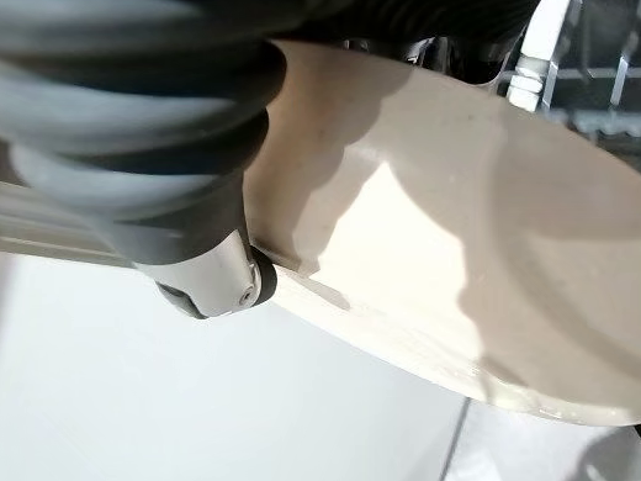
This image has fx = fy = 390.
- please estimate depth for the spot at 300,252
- 3.7 in
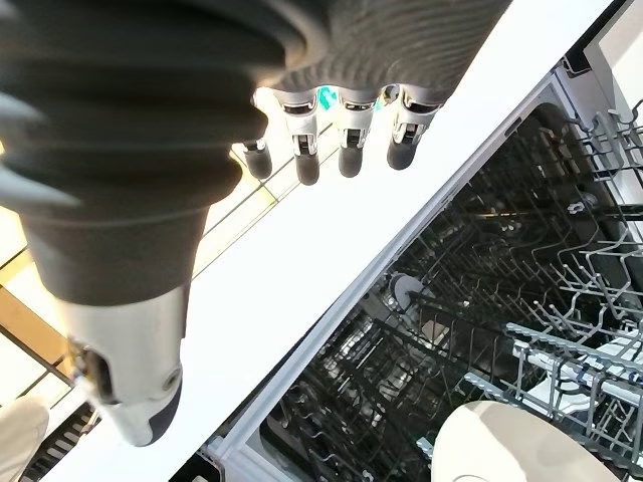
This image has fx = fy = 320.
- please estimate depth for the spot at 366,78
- 3.5 in
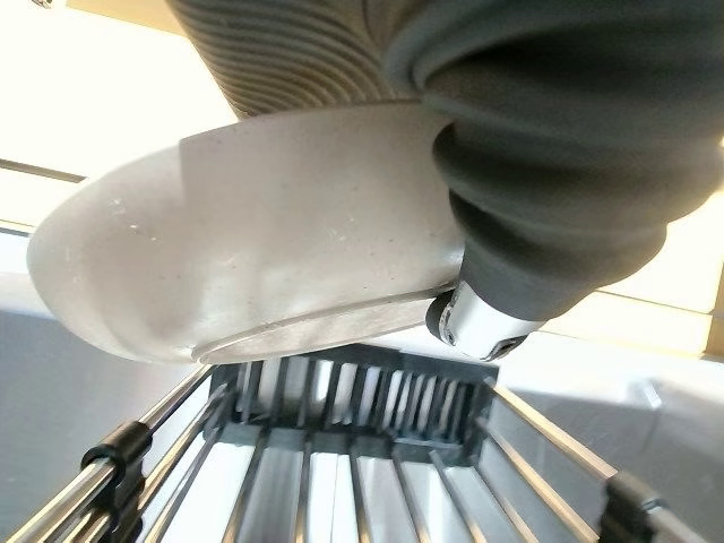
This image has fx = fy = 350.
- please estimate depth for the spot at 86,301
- 3.8 in
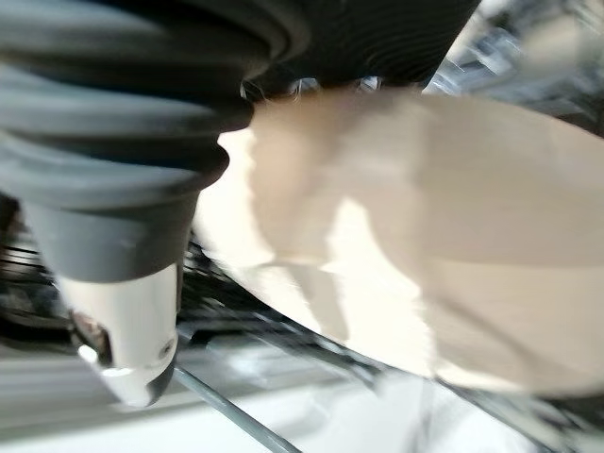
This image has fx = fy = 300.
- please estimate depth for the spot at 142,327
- 2.8 in
